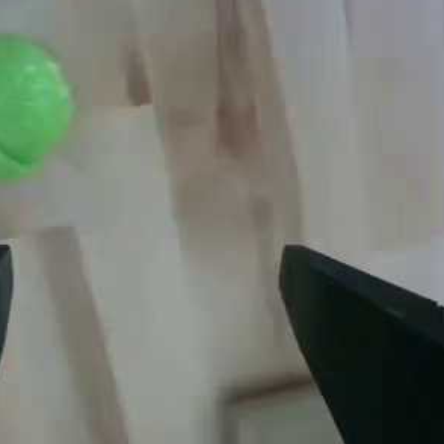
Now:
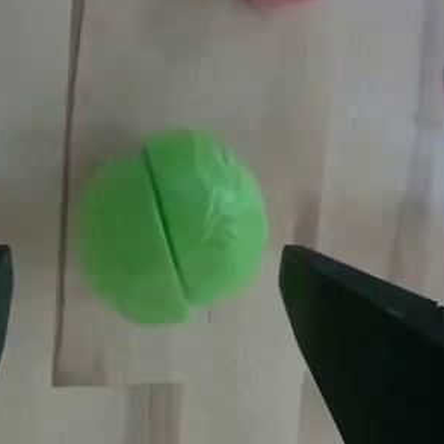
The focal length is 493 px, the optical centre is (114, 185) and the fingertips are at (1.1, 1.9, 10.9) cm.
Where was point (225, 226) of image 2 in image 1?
[22, 104]
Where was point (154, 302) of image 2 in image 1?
out of view
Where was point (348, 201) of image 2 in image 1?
[167, 51]
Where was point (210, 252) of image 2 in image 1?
[21, 125]
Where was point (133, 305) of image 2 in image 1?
out of view
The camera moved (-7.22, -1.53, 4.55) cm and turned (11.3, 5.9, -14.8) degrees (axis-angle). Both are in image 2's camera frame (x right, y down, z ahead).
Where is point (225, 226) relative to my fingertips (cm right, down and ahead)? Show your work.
In image 1: (22, 104)
Lens distortion: small
With the camera's turn undone = (22, 104) rotated by (-11.3, -5.9, 14.8) degrees = (-18, 173)
Disparity in x = -18 − 225 = -243 px
Pixels from centre = -18 − 114 = -132 px
Depth = (focal length × move right − pixels from centre × move ahead) ÷ disparity = (493 × (-7.22) − (-132) × 4.55) ÷ (-243) = (-3559.46 − (-600.6)) ÷ (-243) = -2958.86 ÷ (-243) = 12.2 cm
Right of the camera = (x − centre x) × depth ÷ focal length = (225 − 114) × 12.2 ÷ 493 = 2.7 cm
Down from the camera = (y − centre y) × depth ÷ focal length = (226 − 185) × 12.2 ÷ 493 = 1.0 cm
From the fingertips = (right, down, depth) − fingertips = (2.7, 1.0, 12.2) − (1.1, 1.9, 10.9) = (1.6, -0.9, 1.3) cm
If I closed now, would that point be between the fingertips? no
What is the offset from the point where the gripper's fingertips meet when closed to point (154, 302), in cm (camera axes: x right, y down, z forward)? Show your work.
In image 1: out of view, so can't triangulate
Depth by eye ≈ 12.5 cm
Right of the camera = (x − centre x) × depth ÷ focal length = (154 − 114) × 12.5 ÷ 493 = 1.0 cm
Down from the camera = (y − centre y) × depth ÷ focal length = (302 − 185) × 12.5 ÷ 493 = 3.0 cm
From the fingertips = (right, down, depth) − fingertips = (1.0, 3.0, 12.5) − (1.1, 1.9, 10.9) = (-0.1, 1.1, 1.6) cm
If I closed now, would that point be between the fingertips? maybe
